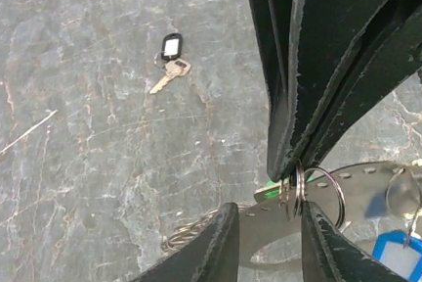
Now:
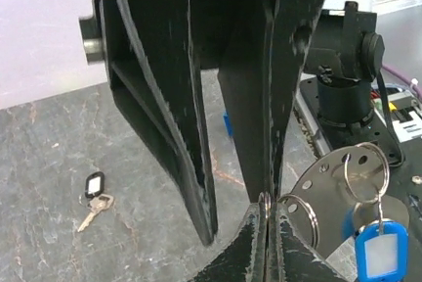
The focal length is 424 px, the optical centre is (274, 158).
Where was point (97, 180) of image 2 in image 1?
[174, 42]
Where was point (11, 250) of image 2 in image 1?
[81, 96]
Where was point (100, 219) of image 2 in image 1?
[174, 85]
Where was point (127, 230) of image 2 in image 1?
[201, 104]
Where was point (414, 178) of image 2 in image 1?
out of view
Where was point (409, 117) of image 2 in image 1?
out of view
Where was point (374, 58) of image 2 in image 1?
out of view
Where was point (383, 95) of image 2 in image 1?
out of view
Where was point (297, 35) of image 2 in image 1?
moved
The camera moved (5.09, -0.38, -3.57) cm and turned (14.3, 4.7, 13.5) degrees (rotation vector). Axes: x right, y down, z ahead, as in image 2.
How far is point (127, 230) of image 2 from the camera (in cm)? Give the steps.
In image 1: (201, 104)
Lens distortion: small
With the camera's turn undone = (201, 104) rotated by (-14.3, -4.7, -13.5) degrees = (166, 233)
Disparity in x = 166 - 127 = 39 px
Pixels from centre = 166 - 274 = -108 px
Depth = (focal length * move right - pixels from centre * move ahead) / disparity = (424 * 5.09 - (-108) * (-3.57)) / 39 = (2158.16 - 385.56) / 39 = 1772.6 / 39 = 45.5 cm
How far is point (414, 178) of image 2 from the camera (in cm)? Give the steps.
In image 1: out of view, so can't triangulate
Depth by eye: about 43.0 cm
